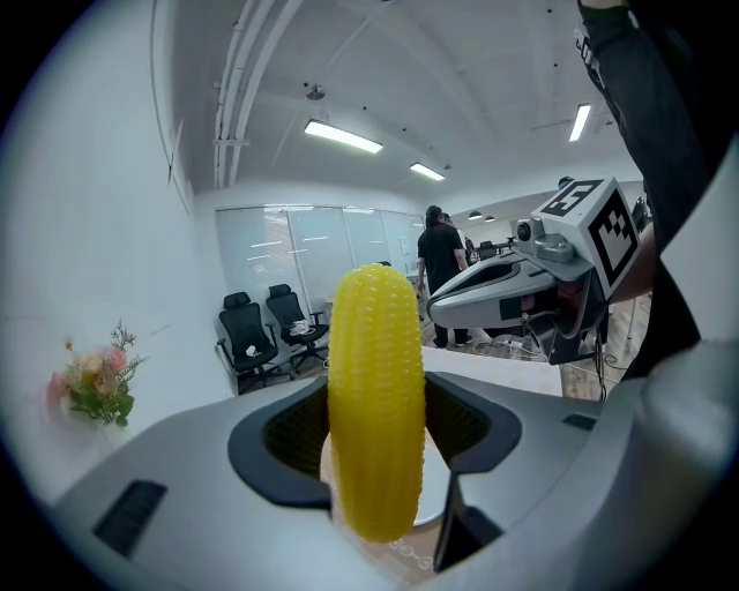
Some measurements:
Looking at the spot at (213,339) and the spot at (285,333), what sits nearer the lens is the spot at (213,339).
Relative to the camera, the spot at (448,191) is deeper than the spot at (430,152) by 1.16 metres.
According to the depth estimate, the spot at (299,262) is 2.66 metres from the camera.
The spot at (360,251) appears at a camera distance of 3.50 metres.
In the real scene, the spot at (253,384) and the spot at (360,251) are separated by 2.93 metres, point to point.
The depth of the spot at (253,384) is 1.80 metres.
